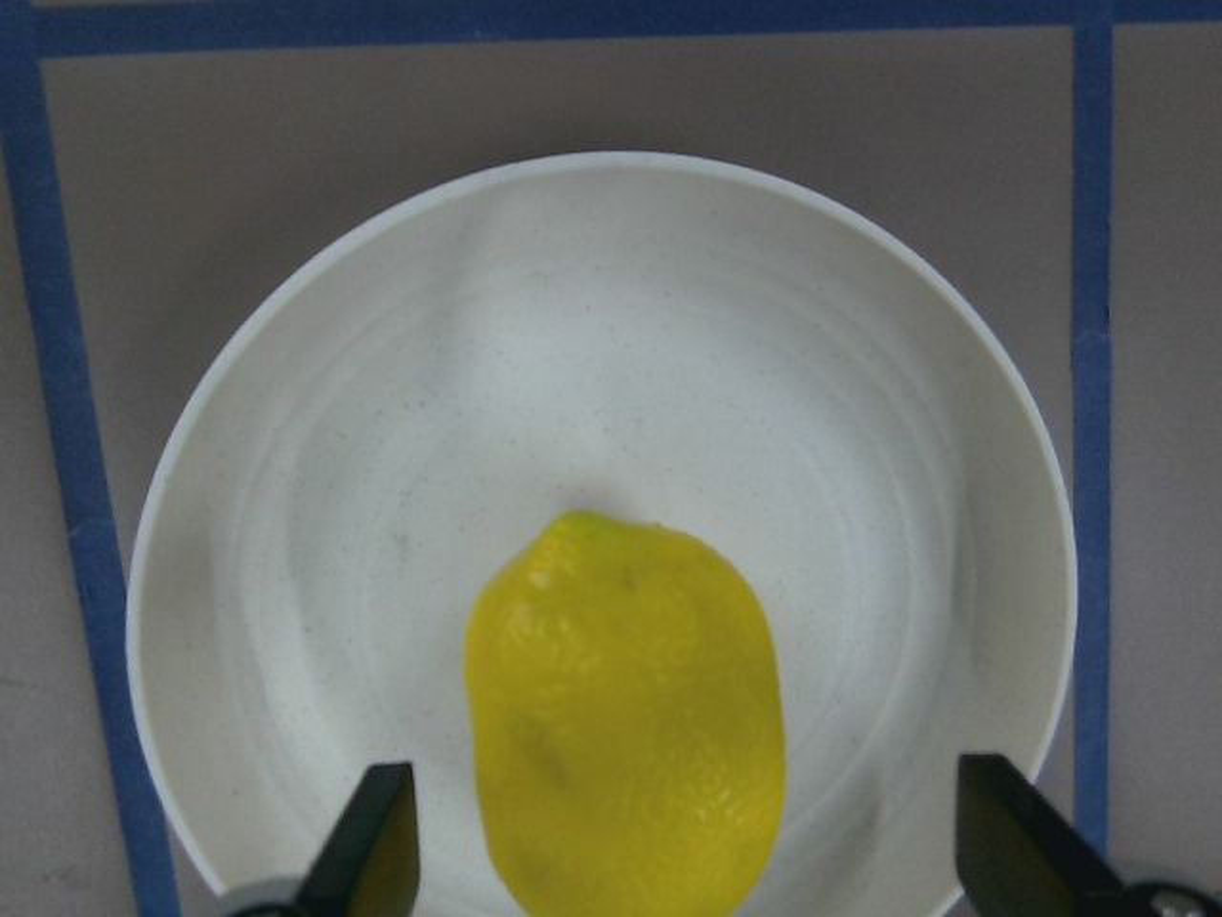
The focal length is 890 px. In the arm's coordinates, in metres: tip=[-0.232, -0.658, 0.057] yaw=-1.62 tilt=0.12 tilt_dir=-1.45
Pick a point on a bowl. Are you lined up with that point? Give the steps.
Bowl: at (680, 342)
Going straight down, the gripper lands at: (680, 778)
Error right in the picture ≈ 0.009 m
Error up in the picture ≈ 0.080 m
Picture right, in the arm's axes = (cos(yaw), sin(yaw)) = (cos(-1.62), sin(-1.62)) = (-0.049, -0.999)
Picture up, in the arm's axes = (-sin(yaw), cos(yaw)) = (0.999, -0.049)
Move = error right · picture right + error up · picture up = 0.009 · (-0.049, -0.999) + 0.080 · (0.999, -0.049) = (0.079, -0.013) m
Goal = tip + move = (-0.232, -0.658) + (0.079, -0.013) = (-0.153, -0.671) m
Distance to move = √(0.079² + (-0.013)²) = 0.080 m
Lined up (within 0.02 m)? 0.080 ≥ 0.02, so no
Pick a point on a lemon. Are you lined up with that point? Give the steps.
Lemon: at (625, 692)
Going straight down, the gripper lands at: (680, 778)
Error right in the picture ≈ -0.011 m
Error up in the picture ≈ 0.020 m
Picture right, in the arm's axes = (cos(yaw), sin(yaw)) = (cos(-1.62), sin(-1.62)) = (-0.049, -0.999)
Picture up, in the arm's axes = (-sin(yaw), cos(yaw)) = (0.999, -0.049)
Move = error right · picture right + error up · picture up = -0.011 · (-0.049, -0.999) + 0.020 · (0.999, -0.049) = (0.021, 0.010) m
Goal = tip + move = (-0.232, -0.658) + (0.021, 0.010) = (-0.211, -0.648) m
Distance to move = √(0.021² + 0.010²) = 0.023 m
Lined up (within 0.02 m)? 0.023 ≥ 0.02, so no
